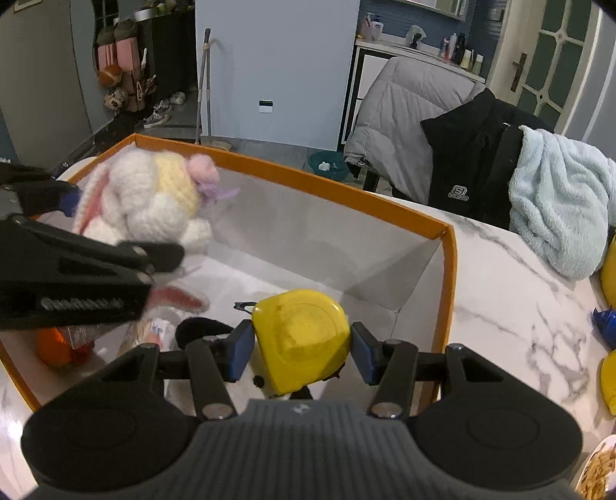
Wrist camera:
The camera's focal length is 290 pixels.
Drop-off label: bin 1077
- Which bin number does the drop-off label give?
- The drop-off label says bin 1077.
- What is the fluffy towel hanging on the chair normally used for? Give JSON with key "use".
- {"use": "drying off"}
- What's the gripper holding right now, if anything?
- A rounded yellow object
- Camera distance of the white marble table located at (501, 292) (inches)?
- 11.1 in
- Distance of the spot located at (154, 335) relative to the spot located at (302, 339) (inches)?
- 5.5 in
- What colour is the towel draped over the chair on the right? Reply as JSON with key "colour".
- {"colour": "light blue"}
